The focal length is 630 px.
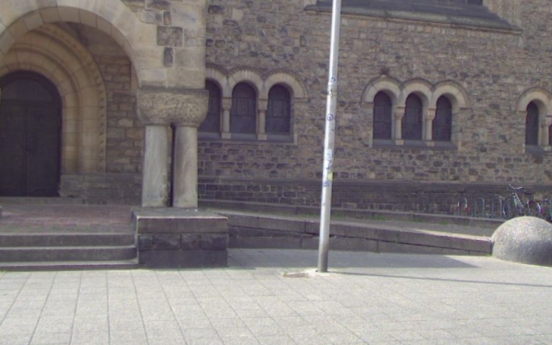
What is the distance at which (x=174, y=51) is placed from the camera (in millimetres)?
10011

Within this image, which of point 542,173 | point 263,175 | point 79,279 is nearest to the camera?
point 79,279

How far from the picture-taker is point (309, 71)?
18016mm

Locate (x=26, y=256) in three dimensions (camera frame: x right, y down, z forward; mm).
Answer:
(-3214, 1044, 8131)

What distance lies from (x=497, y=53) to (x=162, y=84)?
13.3 metres

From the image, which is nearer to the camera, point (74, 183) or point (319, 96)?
point (74, 183)

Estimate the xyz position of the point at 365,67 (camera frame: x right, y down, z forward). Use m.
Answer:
(2.62, -2.95, 18.51)

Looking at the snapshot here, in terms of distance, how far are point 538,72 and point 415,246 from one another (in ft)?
39.2

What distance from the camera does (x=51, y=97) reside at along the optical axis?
15.6m

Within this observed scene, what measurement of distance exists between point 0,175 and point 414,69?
11.8 m

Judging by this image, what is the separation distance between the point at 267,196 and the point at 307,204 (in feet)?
6.35

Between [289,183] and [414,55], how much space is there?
17.7 ft

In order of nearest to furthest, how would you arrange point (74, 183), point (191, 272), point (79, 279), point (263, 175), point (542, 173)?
point (79, 279) → point (191, 272) → point (74, 183) → point (263, 175) → point (542, 173)

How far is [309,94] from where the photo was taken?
705 inches

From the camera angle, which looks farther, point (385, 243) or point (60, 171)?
point (60, 171)

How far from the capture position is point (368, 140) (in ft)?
60.8

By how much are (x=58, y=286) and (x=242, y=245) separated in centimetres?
391

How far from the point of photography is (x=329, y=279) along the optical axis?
777cm

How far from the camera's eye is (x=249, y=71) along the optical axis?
57.8 feet

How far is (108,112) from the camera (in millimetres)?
14975

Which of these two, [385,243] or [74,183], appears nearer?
[385,243]

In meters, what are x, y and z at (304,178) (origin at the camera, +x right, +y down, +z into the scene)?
(0.81, 0.15, 17.86)

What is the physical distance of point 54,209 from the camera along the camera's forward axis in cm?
1183
